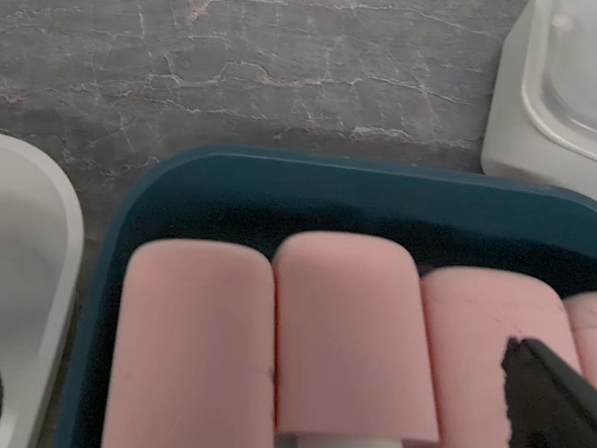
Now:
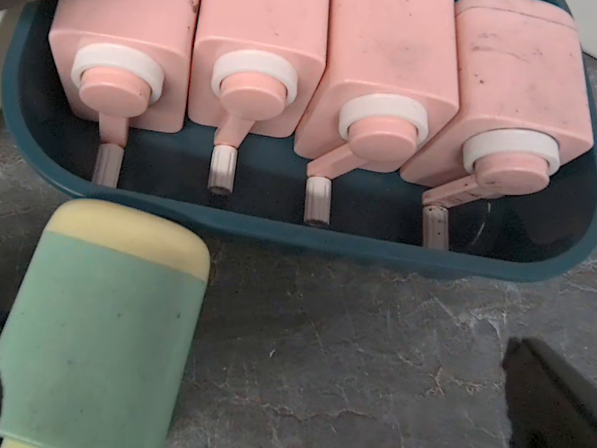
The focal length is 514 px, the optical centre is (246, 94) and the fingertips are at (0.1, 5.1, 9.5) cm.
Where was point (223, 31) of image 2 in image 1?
[316, 418]
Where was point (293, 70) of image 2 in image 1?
out of view
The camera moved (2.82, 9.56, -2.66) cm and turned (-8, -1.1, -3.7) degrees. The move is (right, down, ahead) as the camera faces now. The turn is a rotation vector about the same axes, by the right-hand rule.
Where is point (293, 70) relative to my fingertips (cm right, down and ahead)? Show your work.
Match in image 1: out of view, so can't triangulate
Depth ~ 20.5 cm
Right of the camera = (x - centre x) * depth / focal length = (293 - 246) * 20.5 / 514 = 1.9 cm
Down from the camera = (y - centre y) * depth / focal length = (70 - 94) * 20.5 / 514 = -1.0 cm
Offset = (right, down, depth) - fingertips = (1.9, -1.0, 20.5) - (0.1, 5.1, 9.5) = (1.8, -6.1, 11.0) cm
Between the fingers? no
